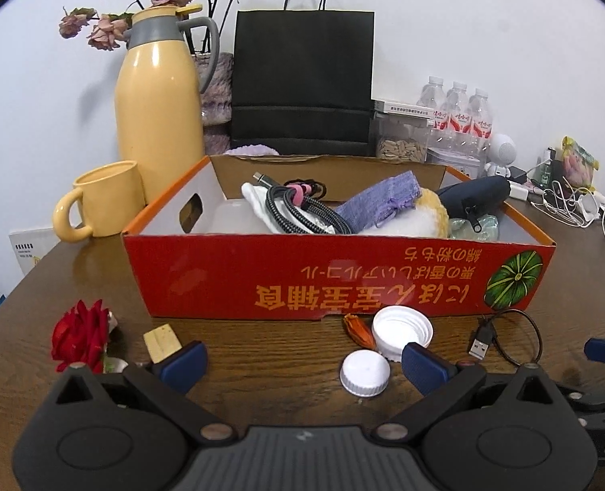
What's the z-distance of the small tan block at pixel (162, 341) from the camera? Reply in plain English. About 17.2 centimetres.
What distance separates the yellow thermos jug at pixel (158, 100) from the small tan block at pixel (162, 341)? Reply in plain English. Looks like 33.8 centimetres.
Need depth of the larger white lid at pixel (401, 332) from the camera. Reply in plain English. About 18.2 centimetres from the camera.
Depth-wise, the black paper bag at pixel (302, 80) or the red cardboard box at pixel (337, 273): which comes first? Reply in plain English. It looks like the red cardboard box is nearer.
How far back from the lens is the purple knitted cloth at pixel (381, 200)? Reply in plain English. It's about 23.7 centimetres away.
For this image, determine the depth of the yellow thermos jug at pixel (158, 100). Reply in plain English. About 34.8 centimetres from the camera.
